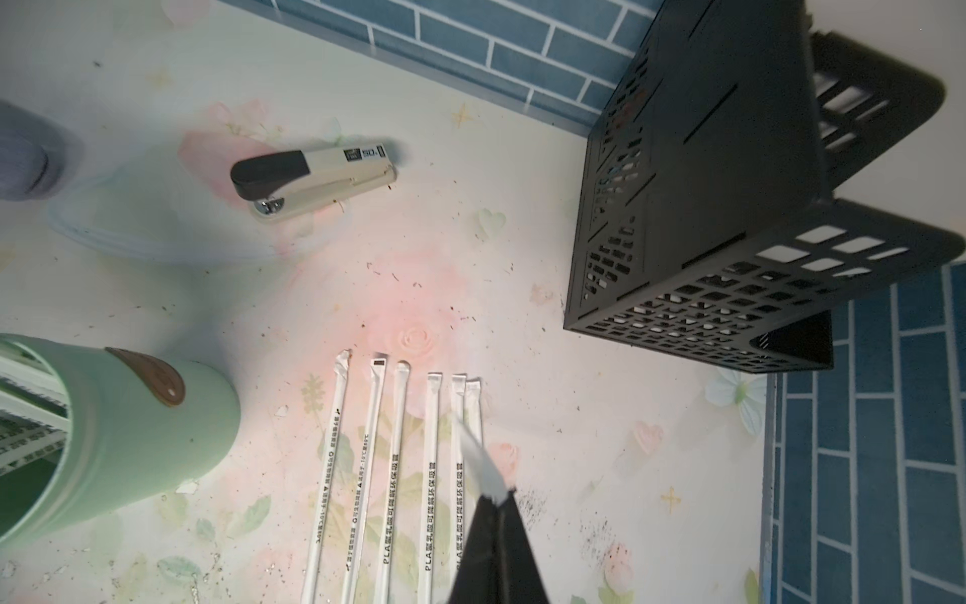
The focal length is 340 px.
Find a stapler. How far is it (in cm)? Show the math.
Location: (290, 183)
Edge pixels: (239, 194), (390, 161)
Size in the image = √((390 − 239)² + (194 − 161)²) = 155 px
True size ≈ 15.0 cm
Depth = focal length × true size ÷ size in the image = 340 × 15.0 ÷ 155 = 32.9 cm
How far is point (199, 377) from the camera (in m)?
0.290
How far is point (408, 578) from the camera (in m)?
0.323
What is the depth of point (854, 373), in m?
0.385
